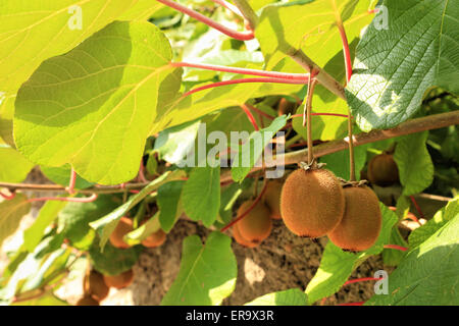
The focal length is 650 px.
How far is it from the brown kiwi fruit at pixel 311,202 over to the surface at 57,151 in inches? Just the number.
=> 8.5
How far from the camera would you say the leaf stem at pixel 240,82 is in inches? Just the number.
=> 23.0
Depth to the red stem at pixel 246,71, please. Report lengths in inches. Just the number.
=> 22.1
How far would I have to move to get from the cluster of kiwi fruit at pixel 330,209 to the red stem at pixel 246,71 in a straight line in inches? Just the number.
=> 5.5
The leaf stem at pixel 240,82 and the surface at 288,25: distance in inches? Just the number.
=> 3.9
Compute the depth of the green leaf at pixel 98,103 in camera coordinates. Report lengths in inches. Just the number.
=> 21.8
